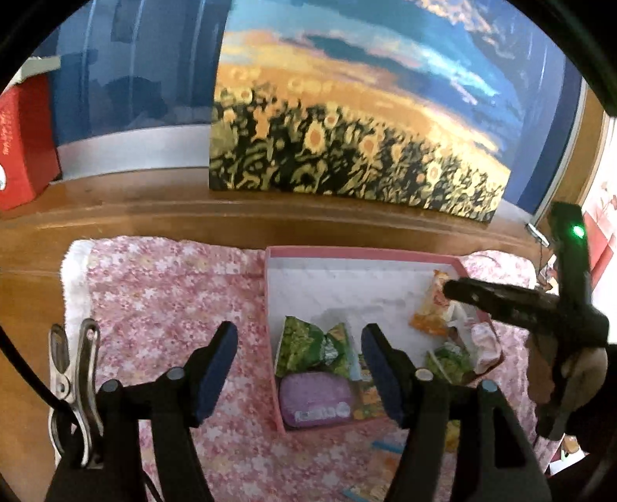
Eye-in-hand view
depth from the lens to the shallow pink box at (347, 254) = 10 inches
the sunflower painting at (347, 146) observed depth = 9 inches
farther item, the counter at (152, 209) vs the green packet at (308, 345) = the counter
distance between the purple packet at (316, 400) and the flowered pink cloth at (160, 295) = 7 inches
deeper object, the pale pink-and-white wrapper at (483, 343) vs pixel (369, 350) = the pale pink-and-white wrapper at (483, 343)
